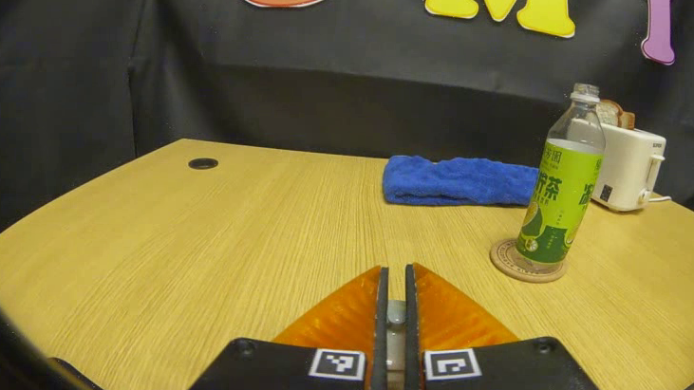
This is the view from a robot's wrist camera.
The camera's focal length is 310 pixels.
How far does the surface at (258,238) lie from the point of view of this shot? Reply in plain English.
The surface at (258,238) has a depth from the camera of 30.4 cm.
Who is nearer to the camera, the surface at (576,157) or the surface at (304,100)? Reply in plain English.
Of the surface at (576,157) and the surface at (304,100), the lower depth value goes to the surface at (576,157).
Of the two, the surface at (304,215) and the surface at (281,67), which one is farther back? Reply in plain English.
Checking the surface at (304,215) against the surface at (281,67), the farther from the camera turns out to be the surface at (281,67).
What's the depth of the surface at (407,25) in this frame? Reply in plain English.
The range from the camera to the surface at (407,25) is 48.5 cm.
Determine whether the surface at (229,39) is located at a distance greater than 100 cm from the camera.
No
